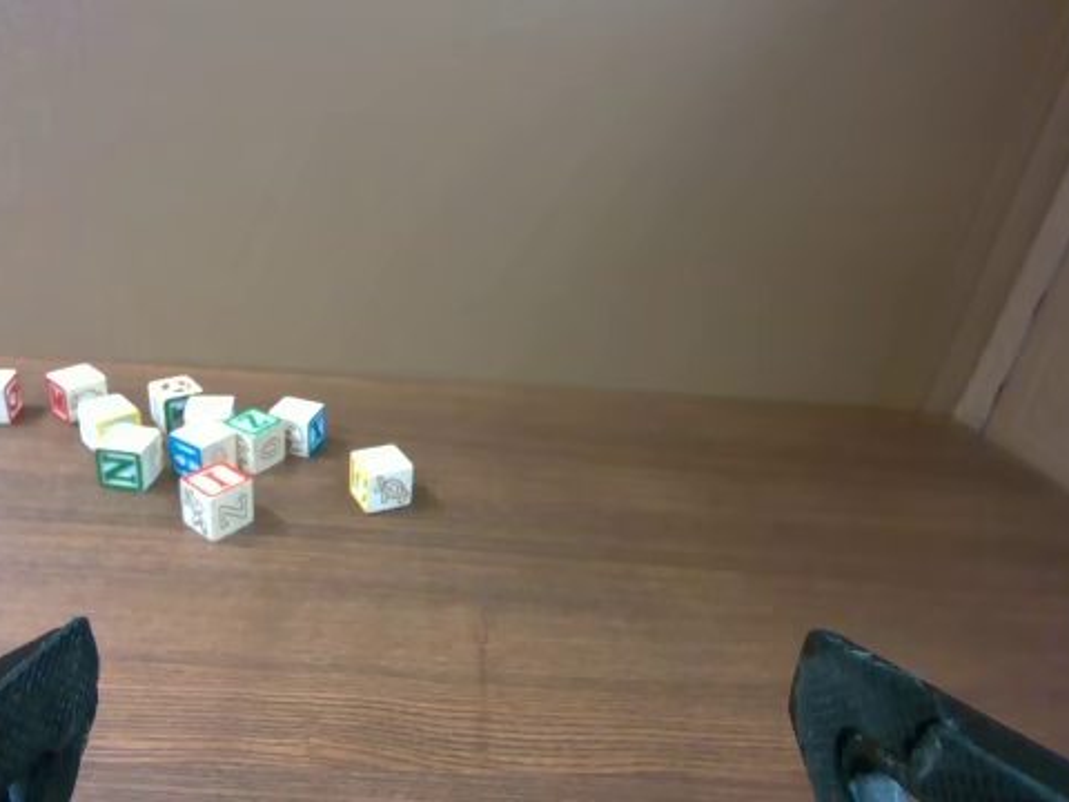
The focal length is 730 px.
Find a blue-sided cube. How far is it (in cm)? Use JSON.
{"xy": [199, 455], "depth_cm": 44.3}
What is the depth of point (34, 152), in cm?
55.3
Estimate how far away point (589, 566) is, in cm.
41.6
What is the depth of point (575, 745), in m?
0.304
